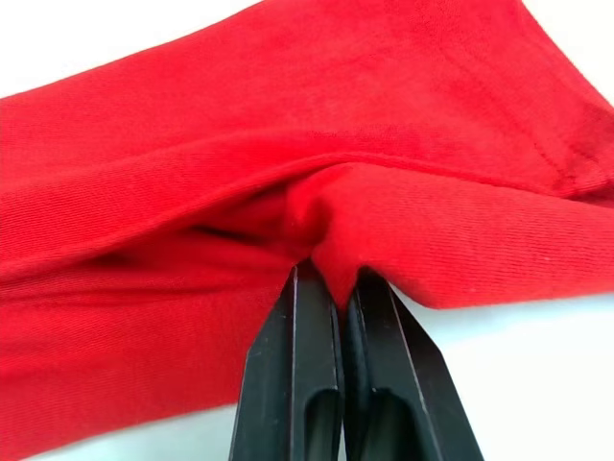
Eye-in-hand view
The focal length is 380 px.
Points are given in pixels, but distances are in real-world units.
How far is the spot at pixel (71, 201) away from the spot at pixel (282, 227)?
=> 5.4 cm
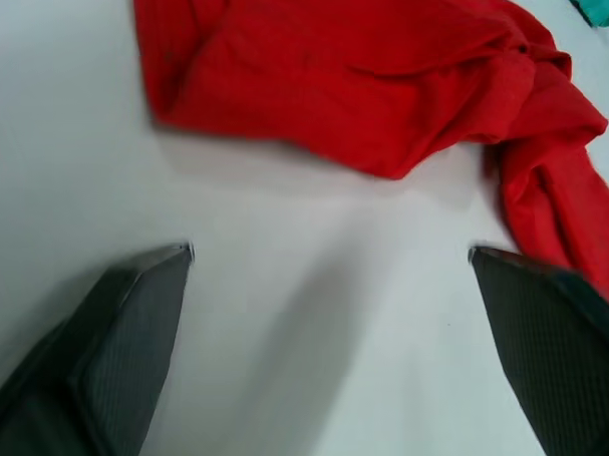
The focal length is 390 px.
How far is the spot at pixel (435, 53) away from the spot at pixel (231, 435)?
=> 15.5 cm
